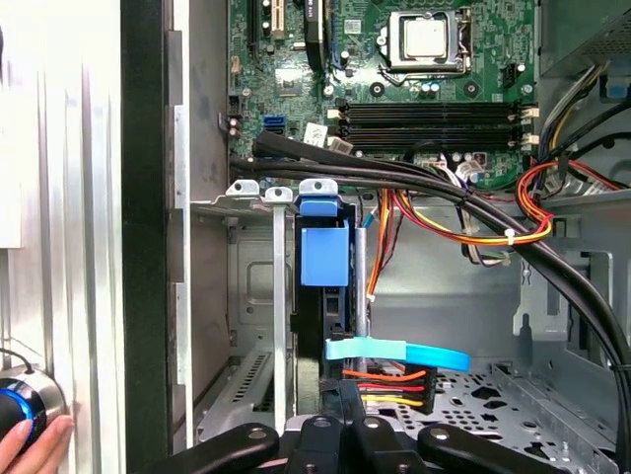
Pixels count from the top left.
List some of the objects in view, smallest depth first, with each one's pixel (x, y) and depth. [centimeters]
light blue pull strap: [418, 355]; 16.8 cm
red and yellow wire: [389, 393]; 17.7 cm
black cable bundle: [580, 293]; 21.1 cm
red and yellow wire: [400, 199]; 25.8 cm
red and yellow wire: [385, 211]; 26.0 cm
red and yellow wire: [534, 212]; 26.1 cm
black cable bundle: [575, 137]; 29.3 cm
black ram module: [463, 114]; 30.5 cm
black ram module: [373, 139]; 30.6 cm
silver cpu processor: [434, 42]; 30.6 cm
black cable bundle: [607, 141]; 31.4 cm
green motherboard: [271, 74]; 31.6 cm

